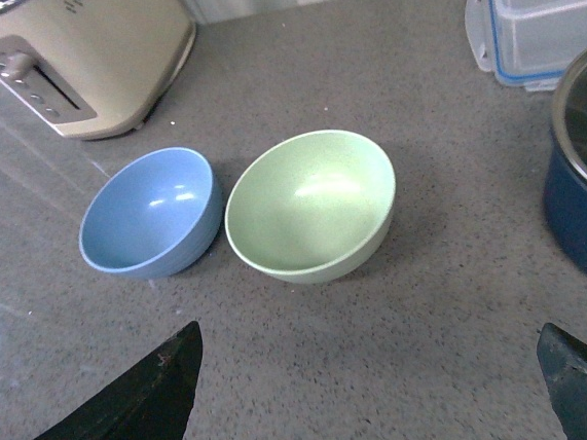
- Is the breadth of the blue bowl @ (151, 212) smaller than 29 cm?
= yes
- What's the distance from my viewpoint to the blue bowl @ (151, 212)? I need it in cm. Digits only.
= 40.3
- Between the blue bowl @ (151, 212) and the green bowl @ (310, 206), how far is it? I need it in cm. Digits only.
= 16.6
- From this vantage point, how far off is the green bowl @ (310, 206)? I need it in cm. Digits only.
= 35.4
